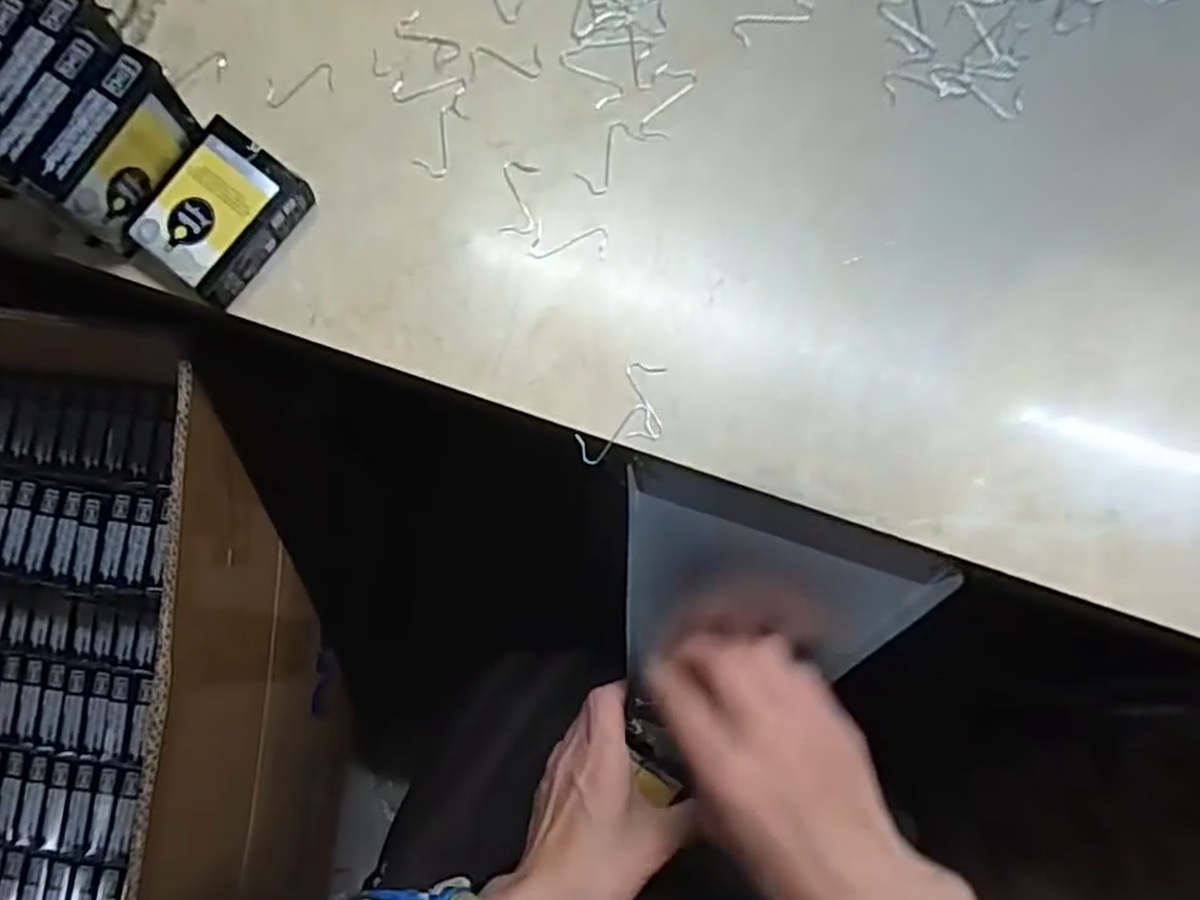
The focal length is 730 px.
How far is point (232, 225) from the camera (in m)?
0.333
